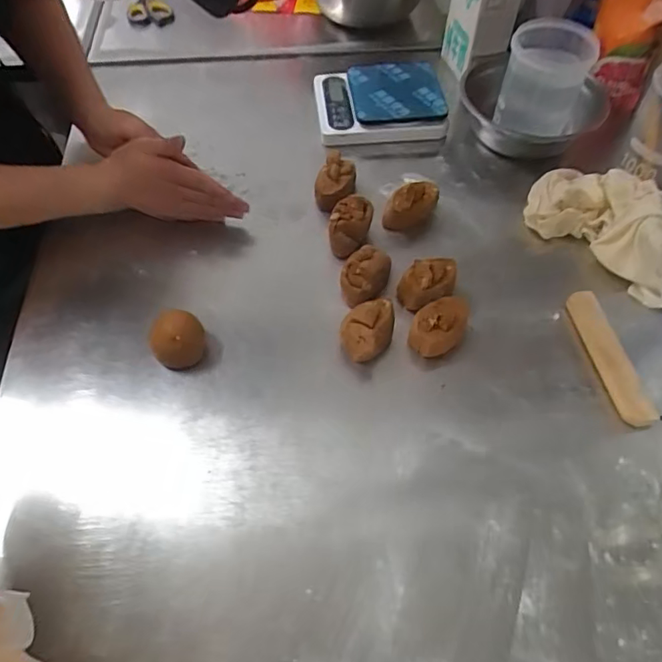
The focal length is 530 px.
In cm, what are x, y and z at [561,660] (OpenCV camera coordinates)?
(17.4, 24.8, 39.9)

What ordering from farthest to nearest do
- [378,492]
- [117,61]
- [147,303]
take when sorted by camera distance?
1. [117,61]
2. [147,303]
3. [378,492]

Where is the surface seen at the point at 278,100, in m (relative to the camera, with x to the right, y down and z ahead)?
(-0.076, -0.336, 0.774)

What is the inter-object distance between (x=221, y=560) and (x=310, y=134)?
54.2cm

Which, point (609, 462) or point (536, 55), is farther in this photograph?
point (536, 55)

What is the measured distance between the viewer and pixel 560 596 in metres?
0.423

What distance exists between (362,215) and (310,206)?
9.8 cm

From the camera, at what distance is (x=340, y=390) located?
1.749 ft

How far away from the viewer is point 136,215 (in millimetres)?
626

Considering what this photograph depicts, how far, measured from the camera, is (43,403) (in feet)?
1.686

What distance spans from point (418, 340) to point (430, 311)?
0.106 feet

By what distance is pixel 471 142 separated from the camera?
0.763 metres

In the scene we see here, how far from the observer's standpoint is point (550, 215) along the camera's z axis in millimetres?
616

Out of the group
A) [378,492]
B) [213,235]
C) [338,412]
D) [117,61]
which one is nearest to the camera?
[378,492]

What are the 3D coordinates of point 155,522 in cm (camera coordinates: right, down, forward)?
(-15.0, 16.3, 45.2)

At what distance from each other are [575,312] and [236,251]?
1.310 ft

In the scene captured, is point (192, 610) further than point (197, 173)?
No

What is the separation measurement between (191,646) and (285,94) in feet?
2.271

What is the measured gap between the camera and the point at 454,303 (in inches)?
21.10

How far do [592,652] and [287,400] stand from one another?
1.057 ft

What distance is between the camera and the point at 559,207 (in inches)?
24.30

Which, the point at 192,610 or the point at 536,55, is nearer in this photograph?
the point at 192,610

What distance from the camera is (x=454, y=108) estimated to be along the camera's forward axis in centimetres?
76.4
